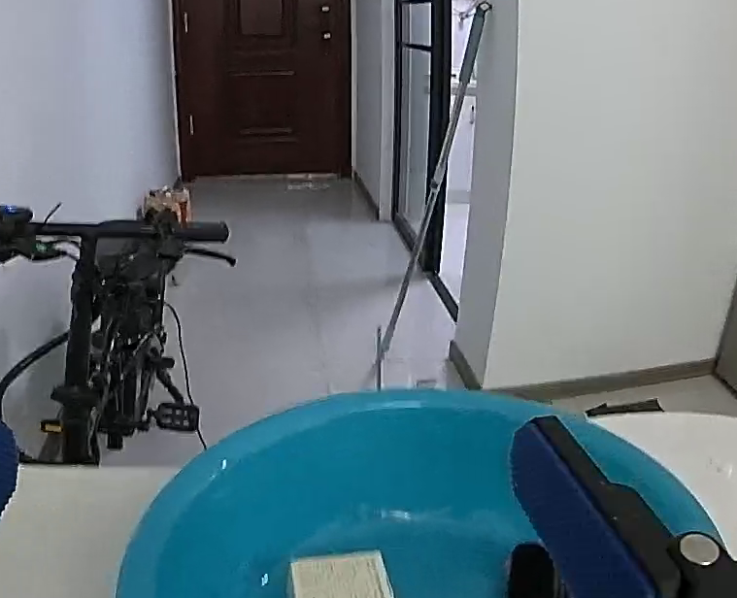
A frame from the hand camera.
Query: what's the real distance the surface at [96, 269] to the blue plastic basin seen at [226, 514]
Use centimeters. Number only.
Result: 55.1
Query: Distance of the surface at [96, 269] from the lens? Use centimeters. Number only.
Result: 78.0
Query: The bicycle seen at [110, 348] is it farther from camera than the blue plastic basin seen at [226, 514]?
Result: Yes.
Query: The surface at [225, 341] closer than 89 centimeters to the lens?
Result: No.
